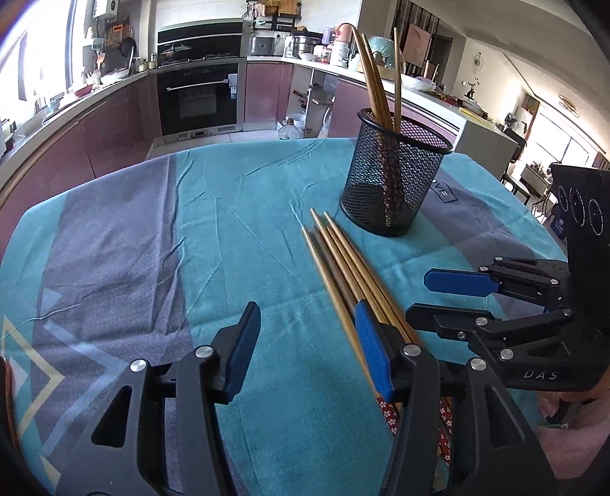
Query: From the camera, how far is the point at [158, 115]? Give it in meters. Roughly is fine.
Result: 1.58 meters
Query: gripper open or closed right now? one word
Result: Open
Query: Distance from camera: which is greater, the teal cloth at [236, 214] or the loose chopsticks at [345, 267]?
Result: The teal cloth
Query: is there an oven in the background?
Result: Yes, there's a black oven built in among the kitchen cabinets.
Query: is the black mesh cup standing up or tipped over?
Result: The black mesh cup is standing upright.
